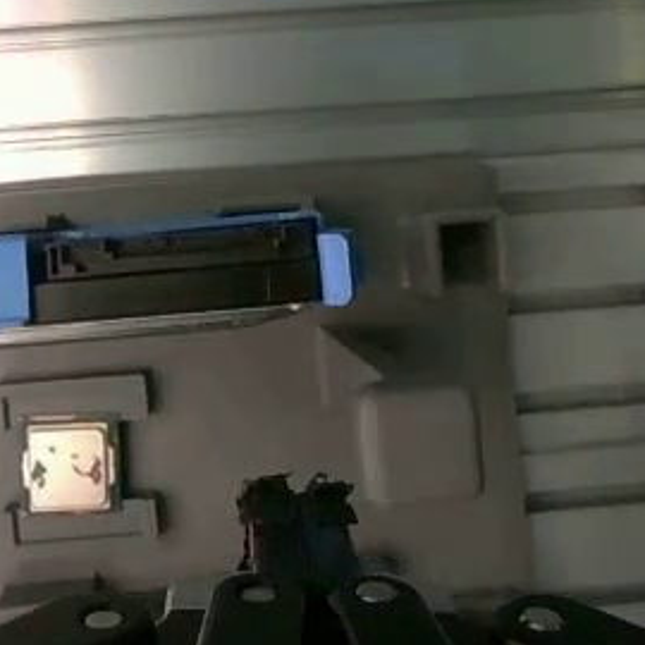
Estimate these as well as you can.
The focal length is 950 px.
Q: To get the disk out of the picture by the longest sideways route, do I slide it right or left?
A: right
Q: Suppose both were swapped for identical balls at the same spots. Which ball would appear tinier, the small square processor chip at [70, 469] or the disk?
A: the small square processor chip
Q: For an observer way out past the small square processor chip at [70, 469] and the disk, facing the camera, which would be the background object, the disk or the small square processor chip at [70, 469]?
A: the disk
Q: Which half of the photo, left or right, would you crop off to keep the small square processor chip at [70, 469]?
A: right
